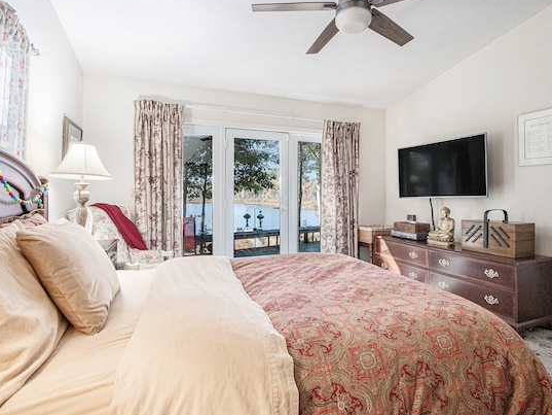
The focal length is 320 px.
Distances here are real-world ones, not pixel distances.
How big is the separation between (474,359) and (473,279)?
6.46ft

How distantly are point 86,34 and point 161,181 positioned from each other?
146 centimetres

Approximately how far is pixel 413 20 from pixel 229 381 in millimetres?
3099

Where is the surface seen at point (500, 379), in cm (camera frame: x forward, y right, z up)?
(110, 79, -60)

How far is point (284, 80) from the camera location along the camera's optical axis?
12.1 feet

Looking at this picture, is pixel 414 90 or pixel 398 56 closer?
pixel 398 56

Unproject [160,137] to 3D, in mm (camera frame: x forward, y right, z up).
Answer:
(3537, -1249, 763)

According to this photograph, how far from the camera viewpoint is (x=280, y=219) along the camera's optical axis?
4.26 meters

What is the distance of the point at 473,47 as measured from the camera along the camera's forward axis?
320 cm

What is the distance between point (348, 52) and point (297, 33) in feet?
2.01

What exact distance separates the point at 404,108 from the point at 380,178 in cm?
101

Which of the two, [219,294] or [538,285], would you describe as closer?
[219,294]

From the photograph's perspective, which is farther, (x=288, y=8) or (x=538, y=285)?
(x=538, y=285)

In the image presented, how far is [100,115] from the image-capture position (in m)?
3.47

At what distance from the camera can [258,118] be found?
404 cm

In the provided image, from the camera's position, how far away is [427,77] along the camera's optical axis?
12.3ft

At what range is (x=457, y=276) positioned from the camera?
9.50 feet

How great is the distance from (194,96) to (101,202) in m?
1.56

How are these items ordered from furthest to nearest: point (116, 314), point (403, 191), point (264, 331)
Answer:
1. point (403, 191)
2. point (116, 314)
3. point (264, 331)

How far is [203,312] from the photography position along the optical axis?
1.04 meters

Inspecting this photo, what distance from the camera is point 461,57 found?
335 cm

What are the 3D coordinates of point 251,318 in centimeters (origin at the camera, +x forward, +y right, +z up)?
(106, -8, -37)

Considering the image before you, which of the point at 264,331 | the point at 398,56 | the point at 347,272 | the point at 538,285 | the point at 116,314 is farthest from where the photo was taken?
the point at 398,56
